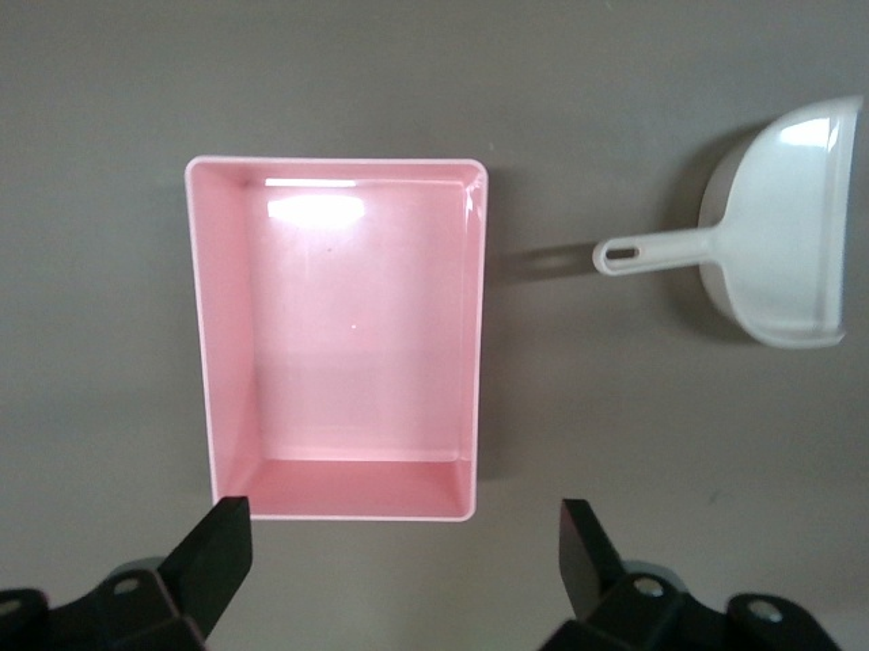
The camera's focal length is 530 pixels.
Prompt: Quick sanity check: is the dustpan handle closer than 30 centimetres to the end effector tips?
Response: No

